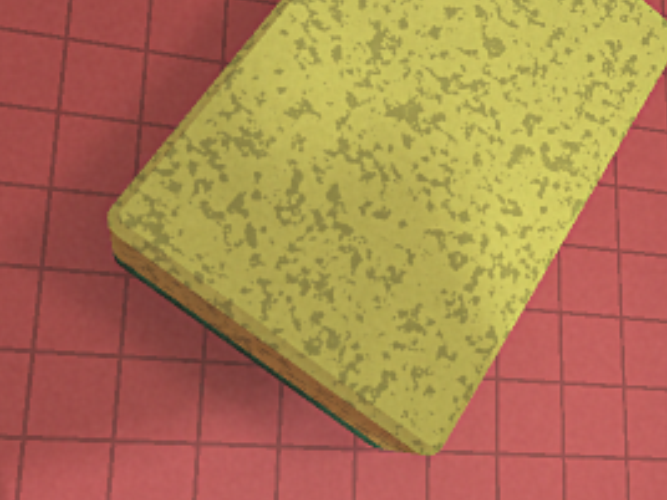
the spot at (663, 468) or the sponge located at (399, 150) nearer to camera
the sponge located at (399, 150)
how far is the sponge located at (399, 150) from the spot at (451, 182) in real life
1.2 centimetres
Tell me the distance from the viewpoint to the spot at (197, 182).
11.3 centimetres
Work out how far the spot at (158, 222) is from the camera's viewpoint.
10.9 centimetres
